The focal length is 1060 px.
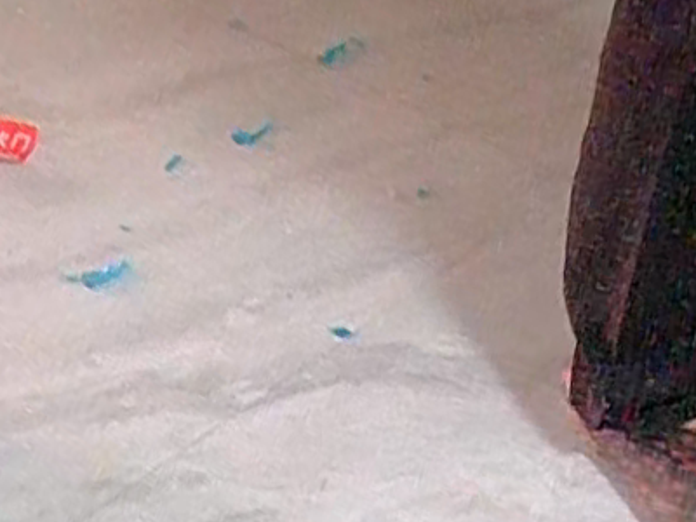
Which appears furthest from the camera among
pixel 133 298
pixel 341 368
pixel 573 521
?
pixel 133 298

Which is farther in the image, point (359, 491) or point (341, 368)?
point (341, 368)

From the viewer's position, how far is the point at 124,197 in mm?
1003

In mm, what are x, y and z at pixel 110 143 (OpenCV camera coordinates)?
(-243, -120, 1079)

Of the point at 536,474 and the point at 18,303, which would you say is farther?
the point at 18,303

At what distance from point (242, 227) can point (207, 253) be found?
4.7cm

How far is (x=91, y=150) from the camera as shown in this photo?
1074 mm

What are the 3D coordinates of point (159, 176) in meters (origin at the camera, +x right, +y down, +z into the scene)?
(-0.183, -0.082, 1.026)

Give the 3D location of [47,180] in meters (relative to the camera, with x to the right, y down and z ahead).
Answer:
(-0.298, -0.080, 1.049)

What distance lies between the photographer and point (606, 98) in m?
0.55

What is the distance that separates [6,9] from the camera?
132.9 centimetres

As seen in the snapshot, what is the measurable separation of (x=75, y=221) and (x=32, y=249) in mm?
51

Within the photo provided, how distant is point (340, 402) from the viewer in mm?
774

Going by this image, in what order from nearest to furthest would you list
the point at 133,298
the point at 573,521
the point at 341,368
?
the point at 573,521 < the point at 341,368 < the point at 133,298

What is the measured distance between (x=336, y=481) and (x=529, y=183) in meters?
0.39

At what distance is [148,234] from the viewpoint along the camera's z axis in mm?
961

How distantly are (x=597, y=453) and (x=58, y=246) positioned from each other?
517mm

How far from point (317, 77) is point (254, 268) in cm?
34.7

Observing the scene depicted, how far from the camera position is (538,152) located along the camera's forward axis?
0.96 meters

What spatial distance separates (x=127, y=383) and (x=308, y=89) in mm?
488

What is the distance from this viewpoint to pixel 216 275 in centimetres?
90.3

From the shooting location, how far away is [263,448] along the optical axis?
0.75 meters

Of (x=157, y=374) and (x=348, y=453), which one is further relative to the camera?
(x=157, y=374)
